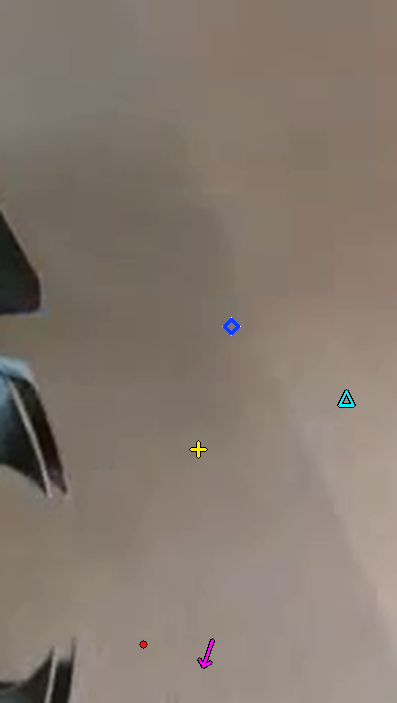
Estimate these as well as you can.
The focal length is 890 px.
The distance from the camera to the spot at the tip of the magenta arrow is 118mm.
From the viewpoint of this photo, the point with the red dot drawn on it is 117mm away.
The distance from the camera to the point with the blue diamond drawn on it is 126mm.
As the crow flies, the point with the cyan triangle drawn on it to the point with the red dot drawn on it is 44mm.
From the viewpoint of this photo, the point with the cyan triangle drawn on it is 125mm away.
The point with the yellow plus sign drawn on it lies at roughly 123mm from the camera.
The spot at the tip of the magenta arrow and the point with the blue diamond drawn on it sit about 47mm from each other.
